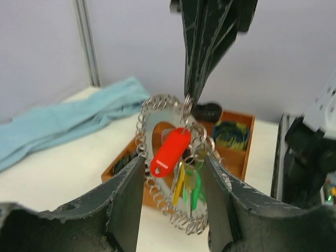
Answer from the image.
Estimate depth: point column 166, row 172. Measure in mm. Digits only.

193

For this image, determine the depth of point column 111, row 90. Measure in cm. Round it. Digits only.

74

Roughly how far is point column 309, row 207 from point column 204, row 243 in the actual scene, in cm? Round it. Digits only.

21

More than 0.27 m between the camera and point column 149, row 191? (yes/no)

Yes

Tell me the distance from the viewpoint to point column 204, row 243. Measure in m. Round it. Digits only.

0.37

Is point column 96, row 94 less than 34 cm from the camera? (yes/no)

No

